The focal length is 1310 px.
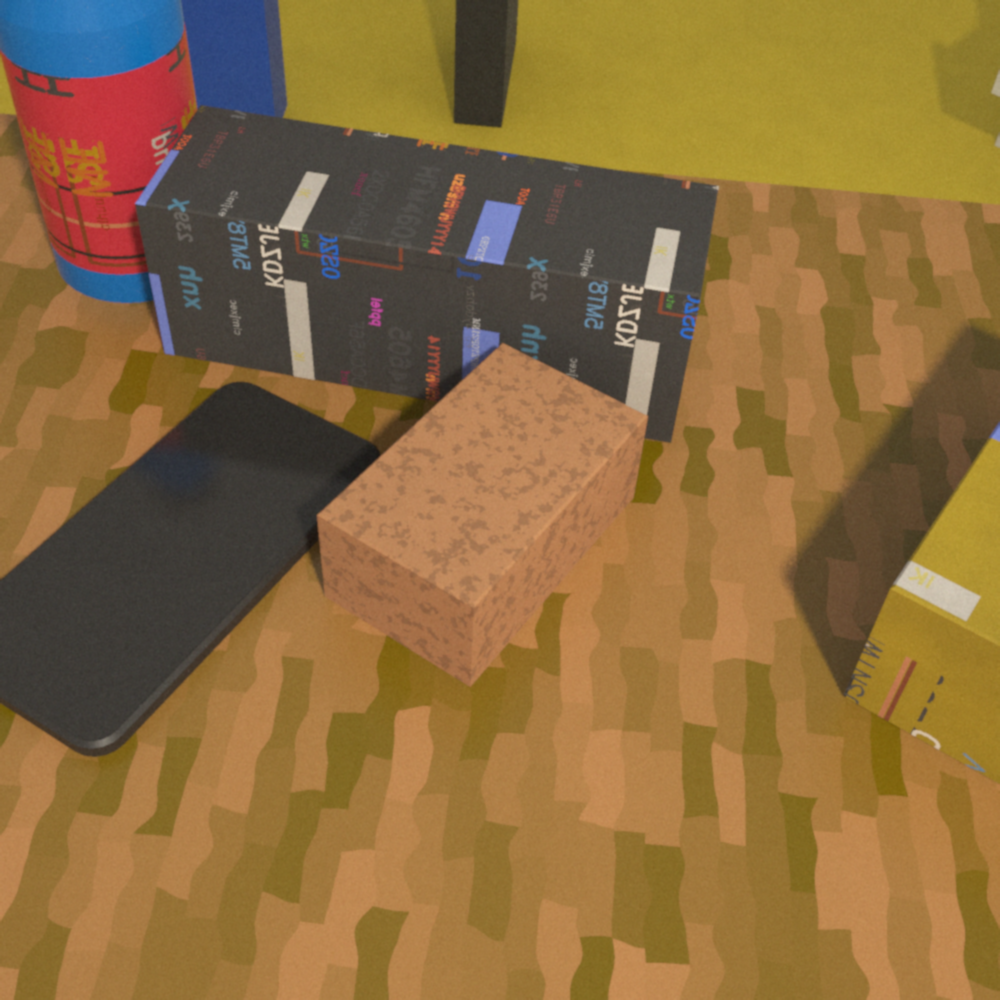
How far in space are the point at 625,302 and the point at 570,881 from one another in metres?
0.20

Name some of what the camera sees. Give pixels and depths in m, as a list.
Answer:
- box (421, 260): 0.458 m

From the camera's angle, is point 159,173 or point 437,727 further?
point 159,173

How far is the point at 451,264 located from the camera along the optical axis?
1.500 ft

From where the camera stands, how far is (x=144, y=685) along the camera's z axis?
409mm

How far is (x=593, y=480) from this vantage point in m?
0.43

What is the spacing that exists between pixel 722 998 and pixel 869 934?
0.05 m

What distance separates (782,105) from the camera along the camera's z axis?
2.20 meters

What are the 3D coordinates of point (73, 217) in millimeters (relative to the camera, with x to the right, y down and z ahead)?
(-166, -110, 511)

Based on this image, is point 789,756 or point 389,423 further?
point 389,423

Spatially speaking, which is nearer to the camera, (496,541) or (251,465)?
(496,541)

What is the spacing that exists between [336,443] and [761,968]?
0.23 m

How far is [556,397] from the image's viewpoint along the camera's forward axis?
45.1cm

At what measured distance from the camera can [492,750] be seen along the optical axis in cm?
40.8

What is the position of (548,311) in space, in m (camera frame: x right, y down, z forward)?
(0.017, -0.067, 0.464)

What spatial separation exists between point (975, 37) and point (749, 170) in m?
0.64

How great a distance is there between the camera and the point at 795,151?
2109mm

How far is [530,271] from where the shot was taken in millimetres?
452
